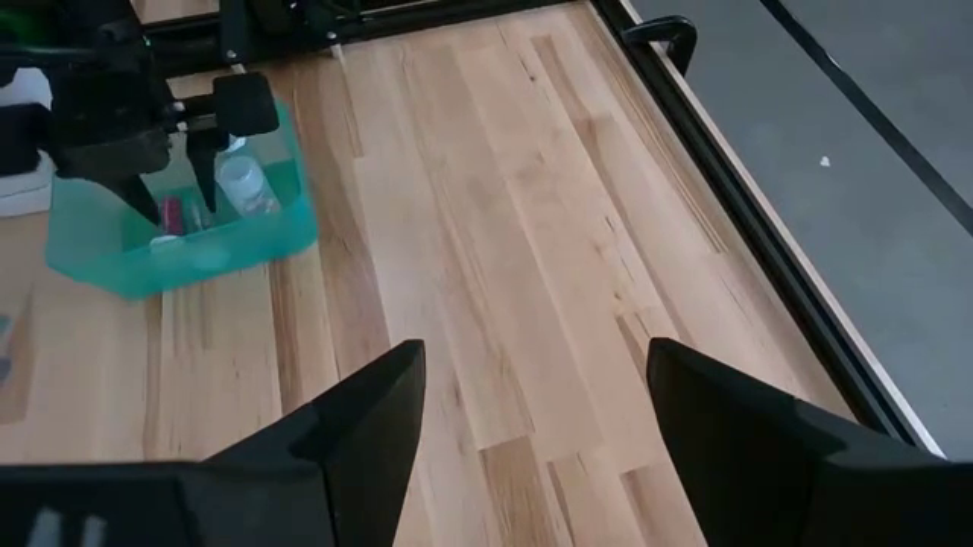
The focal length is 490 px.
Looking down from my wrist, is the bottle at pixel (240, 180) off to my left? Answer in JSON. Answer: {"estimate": true}
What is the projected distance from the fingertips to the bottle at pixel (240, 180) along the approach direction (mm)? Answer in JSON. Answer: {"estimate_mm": 290}
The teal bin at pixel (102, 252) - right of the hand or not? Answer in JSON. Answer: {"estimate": false}
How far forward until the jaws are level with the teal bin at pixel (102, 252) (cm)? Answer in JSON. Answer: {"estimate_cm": 27.2}
